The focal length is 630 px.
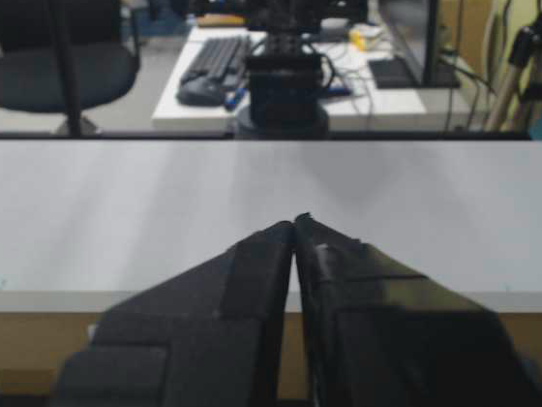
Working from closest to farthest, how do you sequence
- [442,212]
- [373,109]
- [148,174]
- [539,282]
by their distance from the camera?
1. [539,282]
2. [442,212]
3. [148,174]
4. [373,109]

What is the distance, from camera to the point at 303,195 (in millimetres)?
474

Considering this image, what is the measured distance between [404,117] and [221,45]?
21.12 inches

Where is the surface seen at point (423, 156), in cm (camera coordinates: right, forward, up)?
(12.8, 52.9, 3.9)

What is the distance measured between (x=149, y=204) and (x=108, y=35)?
1.671 m

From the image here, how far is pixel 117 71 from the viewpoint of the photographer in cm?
184.6

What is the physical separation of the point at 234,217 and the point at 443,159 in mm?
192

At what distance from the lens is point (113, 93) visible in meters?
1.787

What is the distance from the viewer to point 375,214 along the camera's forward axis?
44.6 centimetres

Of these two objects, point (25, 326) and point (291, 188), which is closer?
point (25, 326)

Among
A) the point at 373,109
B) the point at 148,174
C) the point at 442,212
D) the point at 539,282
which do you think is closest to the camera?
the point at 539,282

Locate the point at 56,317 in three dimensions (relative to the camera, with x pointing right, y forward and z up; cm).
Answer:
(-13.4, 39.3, -7.1)

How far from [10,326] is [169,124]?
0.853 meters

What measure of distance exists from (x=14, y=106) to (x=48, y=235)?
4.583ft

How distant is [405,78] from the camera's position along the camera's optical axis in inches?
53.49

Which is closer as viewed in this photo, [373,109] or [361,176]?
[361,176]

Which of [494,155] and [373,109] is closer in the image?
[494,155]

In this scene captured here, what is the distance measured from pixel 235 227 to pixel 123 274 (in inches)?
3.36

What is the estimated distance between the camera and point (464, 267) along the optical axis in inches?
15.13

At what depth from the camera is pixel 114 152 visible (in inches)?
21.74

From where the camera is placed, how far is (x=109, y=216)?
1.490ft

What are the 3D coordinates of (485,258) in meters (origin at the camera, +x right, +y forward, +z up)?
(0.135, 0.394, -0.034)

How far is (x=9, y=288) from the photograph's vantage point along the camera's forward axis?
15.19 inches
